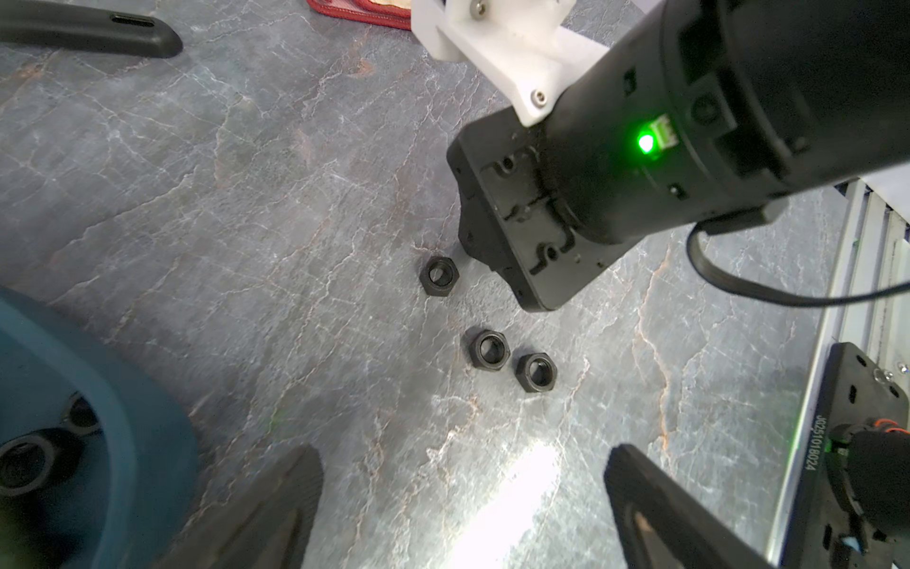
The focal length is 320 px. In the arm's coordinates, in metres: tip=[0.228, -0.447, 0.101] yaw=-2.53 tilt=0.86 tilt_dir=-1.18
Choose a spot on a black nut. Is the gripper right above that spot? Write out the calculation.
Black nut: at (535, 372)
Going straight down, the gripper lands at: (420, 439)
Error right in the picture ≈ 0.069 m
Error up in the picture ≈ 0.034 m
Picture right, in the arm's axes = (cos(yaw), sin(yaw)) = (cos(-2.53), sin(-2.53)) = (-0.819, -0.574)
Picture up, in the arm's axes = (-sin(yaw), cos(yaw)) = (0.574, -0.819)
Move = error right · picture right + error up · picture up = 0.069 · (-0.819, -0.574) + 0.034 · (0.574, -0.819) = (-0.037, -0.067) m
Goal = tip + move = (0.228, -0.447) + (-0.037, -0.067) = (0.191, -0.514) m
Distance to move = √((-0.037)² + (-0.067)²) = 0.077 m
Lined up (within 0.02 m)? 0.077 ≥ 0.02, so no
